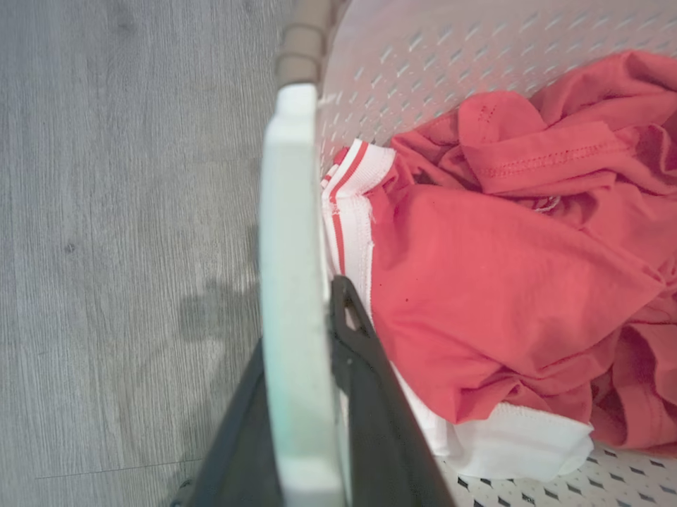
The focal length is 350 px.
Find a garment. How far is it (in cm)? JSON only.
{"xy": [515, 267], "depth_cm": 16.5}
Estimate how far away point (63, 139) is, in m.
0.360
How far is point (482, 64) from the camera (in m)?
0.155
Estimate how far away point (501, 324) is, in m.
0.165
